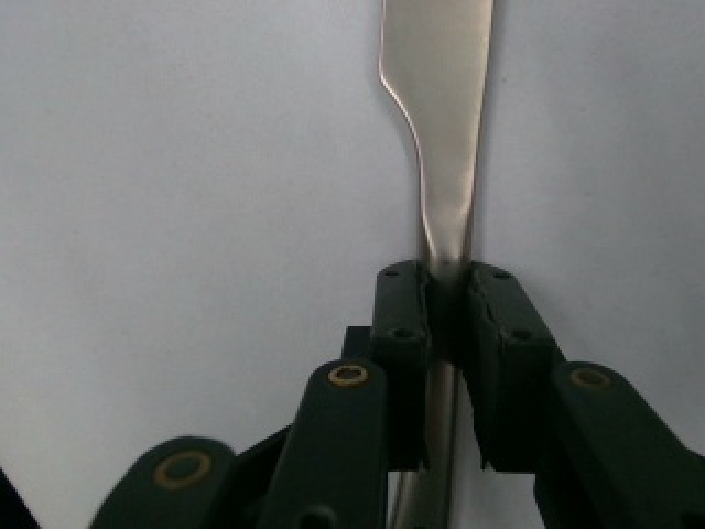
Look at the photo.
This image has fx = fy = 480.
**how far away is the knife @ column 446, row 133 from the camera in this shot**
Approximately 11.1 cm

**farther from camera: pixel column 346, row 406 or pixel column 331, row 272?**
Pixel column 331, row 272

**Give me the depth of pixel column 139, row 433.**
Approximately 14.5 cm

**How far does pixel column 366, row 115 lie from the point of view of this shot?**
Approximately 11.4 cm

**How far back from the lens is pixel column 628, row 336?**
Approximately 11.5 cm

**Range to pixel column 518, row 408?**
Approximately 7.5 cm

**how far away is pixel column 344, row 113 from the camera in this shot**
Approximately 11.5 cm

